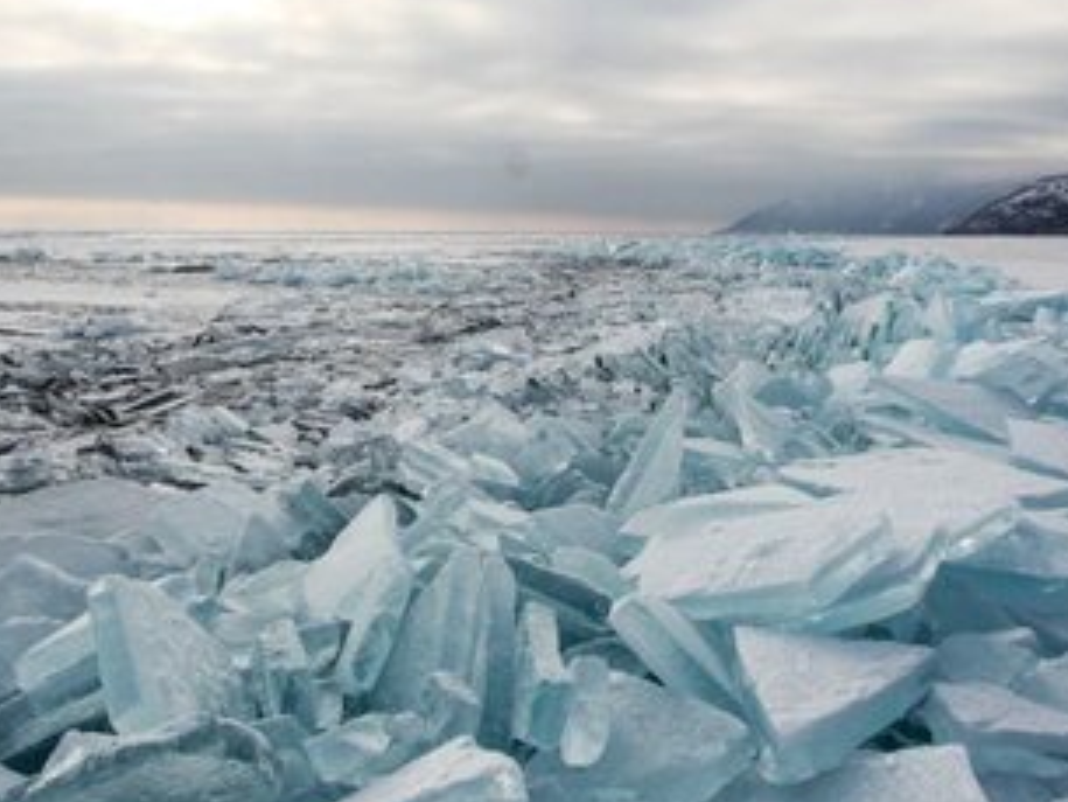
The distance between the camera and the blue ice chunk seen at [933, 492] comes out to 326 centimetres.
Relative to point [194, 789], the ice shard seen at [765, 562] is further back by 64 centimetres.
The distance between the camera and point [1024, 569] comes out to 276 centimetres.
The distance from the camera to point [1059, 618] is 280 centimetres.
